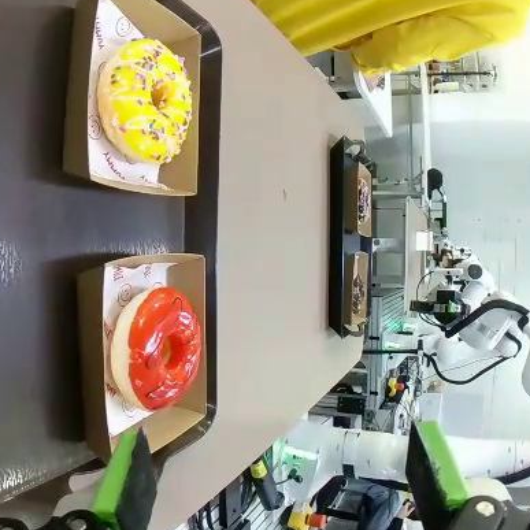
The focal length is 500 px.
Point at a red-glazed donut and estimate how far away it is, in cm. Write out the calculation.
Location: (158, 336)
Edges: (156, 289), (156, 408)
Span in the image = 408 - 289 = 119 px
True span ≈ 9.0 cm
Distance from the camera = focal length · true span / span in the image = 500 · 9.0 / 119 = 37.8 cm
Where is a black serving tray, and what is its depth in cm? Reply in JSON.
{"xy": [18, 226], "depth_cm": 27.1}
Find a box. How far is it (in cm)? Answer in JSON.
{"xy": [91, 14], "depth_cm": 27.3}
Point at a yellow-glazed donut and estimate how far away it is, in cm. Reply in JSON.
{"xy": [143, 92], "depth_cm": 31.5}
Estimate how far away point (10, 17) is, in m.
0.245
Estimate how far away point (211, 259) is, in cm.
45.2
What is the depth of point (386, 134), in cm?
173.3
